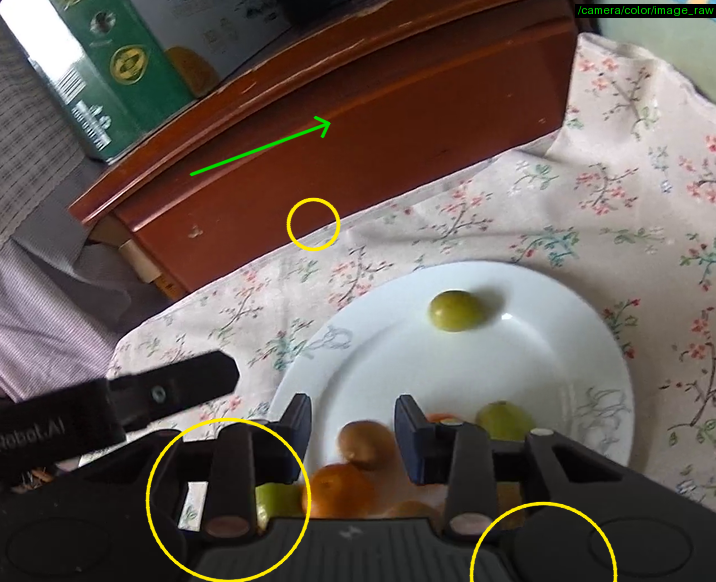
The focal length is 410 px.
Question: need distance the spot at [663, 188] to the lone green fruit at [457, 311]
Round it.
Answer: 7 inches

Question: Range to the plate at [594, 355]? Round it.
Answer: 7 inches

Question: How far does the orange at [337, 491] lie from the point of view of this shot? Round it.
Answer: 7 inches

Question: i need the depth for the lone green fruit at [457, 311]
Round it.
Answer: 9 inches

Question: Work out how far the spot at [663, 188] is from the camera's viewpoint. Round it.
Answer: 9 inches

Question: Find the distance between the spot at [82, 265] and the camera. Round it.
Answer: 20 inches

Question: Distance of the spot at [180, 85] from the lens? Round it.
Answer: 10 inches

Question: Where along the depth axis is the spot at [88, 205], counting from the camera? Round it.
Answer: 13 inches

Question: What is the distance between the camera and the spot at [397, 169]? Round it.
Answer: 13 inches

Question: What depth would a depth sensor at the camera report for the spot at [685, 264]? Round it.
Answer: 7 inches

